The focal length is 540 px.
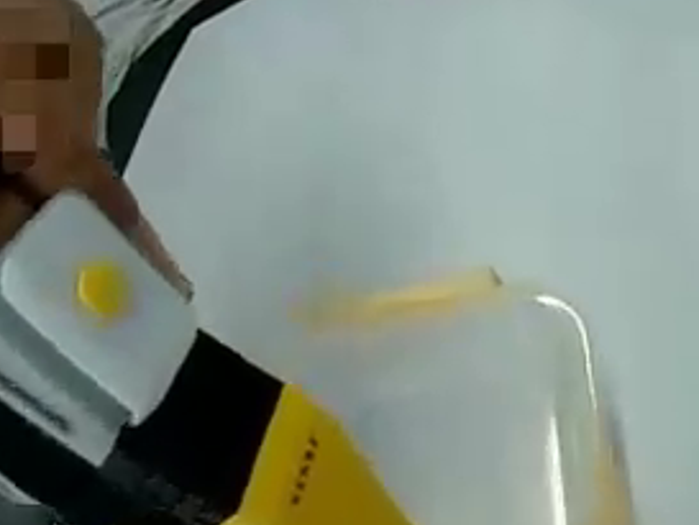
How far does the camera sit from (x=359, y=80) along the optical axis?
14.23 inches

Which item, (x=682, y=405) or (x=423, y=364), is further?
(x=423, y=364)

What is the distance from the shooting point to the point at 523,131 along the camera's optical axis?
0.893 ft

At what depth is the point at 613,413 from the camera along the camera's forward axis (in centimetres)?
18.2

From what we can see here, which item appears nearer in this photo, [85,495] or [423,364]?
[85,495]

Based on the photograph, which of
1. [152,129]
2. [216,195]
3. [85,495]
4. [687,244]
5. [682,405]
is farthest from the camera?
[152,129]

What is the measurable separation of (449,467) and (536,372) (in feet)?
0.173

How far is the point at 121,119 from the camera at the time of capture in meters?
0.798

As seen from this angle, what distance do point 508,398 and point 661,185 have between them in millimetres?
124

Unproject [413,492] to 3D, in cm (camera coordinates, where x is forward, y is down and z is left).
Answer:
(20.4, 9.3, -2.3)

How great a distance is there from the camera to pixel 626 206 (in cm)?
22.4

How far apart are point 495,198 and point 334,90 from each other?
0.166 m

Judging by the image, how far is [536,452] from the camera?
7.43 inches

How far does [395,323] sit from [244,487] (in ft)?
0.584

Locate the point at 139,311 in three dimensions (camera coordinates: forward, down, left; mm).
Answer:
(73, 6, 30)

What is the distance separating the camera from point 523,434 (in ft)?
0.638

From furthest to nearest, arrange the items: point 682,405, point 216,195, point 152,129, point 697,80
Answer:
point 152,129 → point 216,195 → point 697,80 → point 682,405

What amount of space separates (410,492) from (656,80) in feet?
0.817

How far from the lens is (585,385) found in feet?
0.632

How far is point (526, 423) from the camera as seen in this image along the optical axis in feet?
0.644

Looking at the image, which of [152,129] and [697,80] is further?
[152,129]

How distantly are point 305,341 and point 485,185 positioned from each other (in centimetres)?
11.8

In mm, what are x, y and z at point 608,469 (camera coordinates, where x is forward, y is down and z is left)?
(172, 76, -94)
